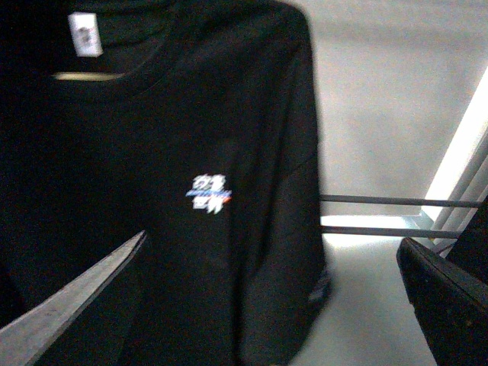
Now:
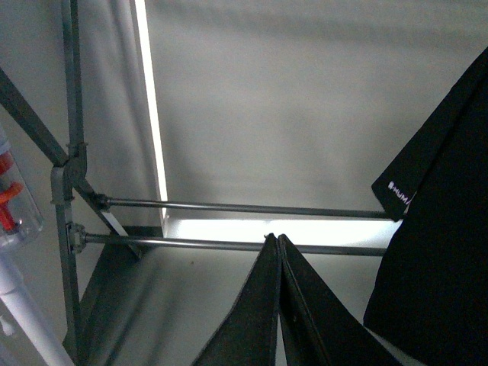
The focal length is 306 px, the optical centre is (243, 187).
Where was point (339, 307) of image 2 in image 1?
on the gripper
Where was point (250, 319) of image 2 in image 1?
on the gripper
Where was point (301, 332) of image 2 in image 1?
on the gripper
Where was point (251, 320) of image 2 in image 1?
on the gripper
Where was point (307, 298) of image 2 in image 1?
on the gripper
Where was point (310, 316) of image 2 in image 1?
on the gripper
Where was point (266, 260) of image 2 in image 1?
on the gripper
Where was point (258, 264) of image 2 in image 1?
on the gripper
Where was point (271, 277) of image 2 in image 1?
on the gripper
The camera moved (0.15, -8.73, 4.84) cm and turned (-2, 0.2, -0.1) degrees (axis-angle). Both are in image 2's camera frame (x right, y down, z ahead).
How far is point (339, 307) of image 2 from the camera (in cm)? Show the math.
Same point in image 1: it moves with the camera, so can't triangulate
Depth ≈ 6.8 cm
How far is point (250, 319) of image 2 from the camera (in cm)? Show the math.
Same point in image 1: it moves with the camera, so can't triangulate
Depth ≈ 6.4 cm
